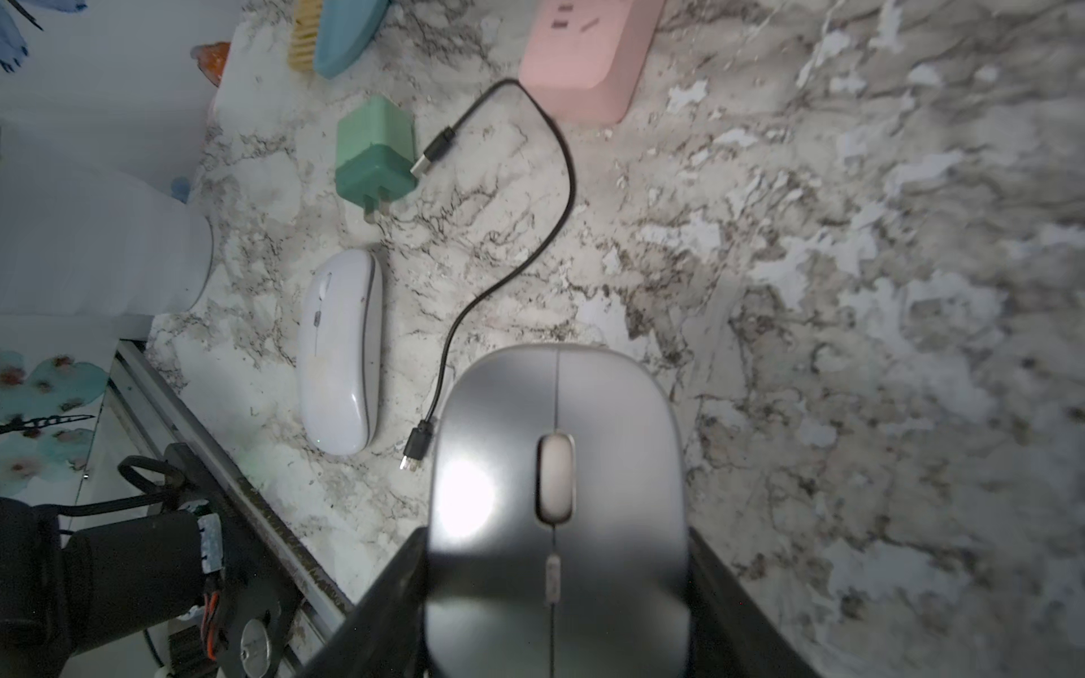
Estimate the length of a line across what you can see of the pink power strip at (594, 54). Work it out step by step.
True size: about 4.9 cm
Endpoints: (530, 33), (642, 70)
Size in pixels = sqrt((642 - 530)^2 + (70 - 33)^2) = 118 px
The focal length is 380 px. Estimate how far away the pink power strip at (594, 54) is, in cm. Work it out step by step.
Distance = focal length * true size / size in pixels = 380 * 4.9 / 118 = 15.8 cm
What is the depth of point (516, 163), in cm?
19.1
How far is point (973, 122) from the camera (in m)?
0.112
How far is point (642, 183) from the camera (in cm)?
15.8
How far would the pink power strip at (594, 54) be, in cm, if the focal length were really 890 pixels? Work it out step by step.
Distance = focal length * true size / size in pixels = 890 * 4.9 / 118 = 37.0 cm
